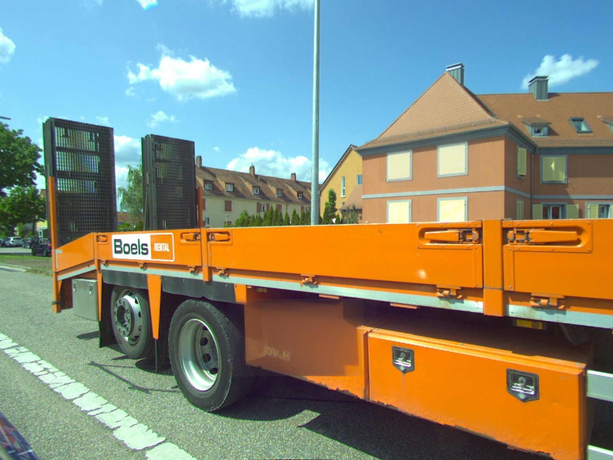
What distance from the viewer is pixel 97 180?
19.5ft

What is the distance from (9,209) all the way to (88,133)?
2745 inches

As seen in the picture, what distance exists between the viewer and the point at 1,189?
30763 mm

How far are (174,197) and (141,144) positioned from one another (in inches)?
41.8

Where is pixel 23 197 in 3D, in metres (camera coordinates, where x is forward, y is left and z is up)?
(59.08, 44.68, 4.96)

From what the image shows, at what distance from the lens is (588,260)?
57.9 inches

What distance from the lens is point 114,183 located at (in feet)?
20.0

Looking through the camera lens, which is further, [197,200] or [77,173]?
[197,200]

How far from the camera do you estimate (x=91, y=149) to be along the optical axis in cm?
588

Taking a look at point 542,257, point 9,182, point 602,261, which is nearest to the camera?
point 602,261

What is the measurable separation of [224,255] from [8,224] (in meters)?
86.9

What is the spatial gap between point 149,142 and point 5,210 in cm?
7804

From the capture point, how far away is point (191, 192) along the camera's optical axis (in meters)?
7.19

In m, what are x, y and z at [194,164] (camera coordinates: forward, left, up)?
(7.24, 2.15, 1.21)

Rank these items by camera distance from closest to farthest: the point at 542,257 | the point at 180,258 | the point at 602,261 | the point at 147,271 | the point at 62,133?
the point at 602,261 → the point at 542,257 → the point at 180,258 → the point at 147,271 → the point at 62,133

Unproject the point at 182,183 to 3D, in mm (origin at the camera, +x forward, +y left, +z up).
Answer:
(7074, 2329, 836)

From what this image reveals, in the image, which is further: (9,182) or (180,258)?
(9,182)

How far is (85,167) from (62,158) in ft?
1.14

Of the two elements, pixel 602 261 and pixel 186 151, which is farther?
pixel 186 151

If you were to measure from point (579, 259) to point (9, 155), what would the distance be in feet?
122

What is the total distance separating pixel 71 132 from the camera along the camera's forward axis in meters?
5.73

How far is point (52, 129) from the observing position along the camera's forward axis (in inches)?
214

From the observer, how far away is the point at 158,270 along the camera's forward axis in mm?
3614
